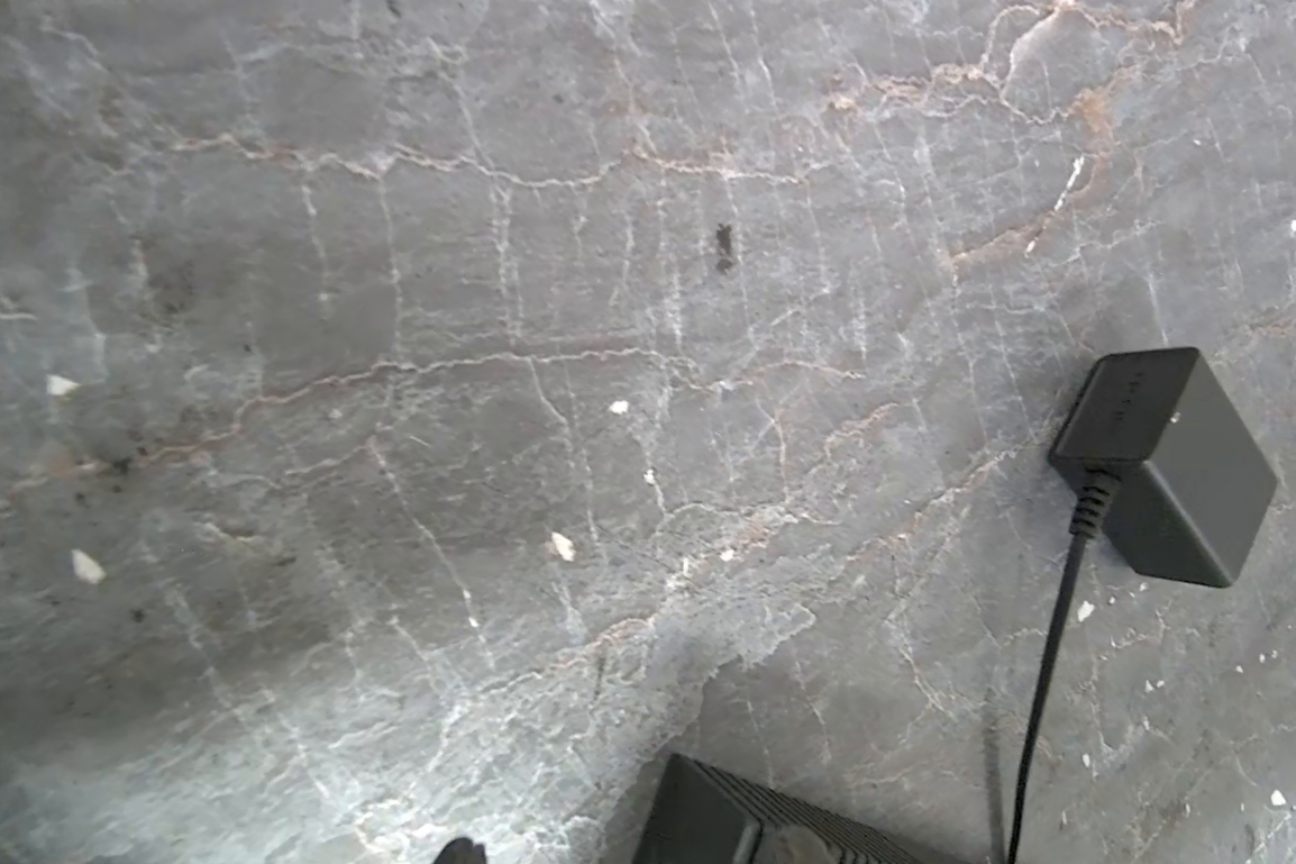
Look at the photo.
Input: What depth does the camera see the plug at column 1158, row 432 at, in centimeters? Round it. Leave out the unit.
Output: 18
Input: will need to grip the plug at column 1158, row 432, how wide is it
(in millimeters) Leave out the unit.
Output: 39
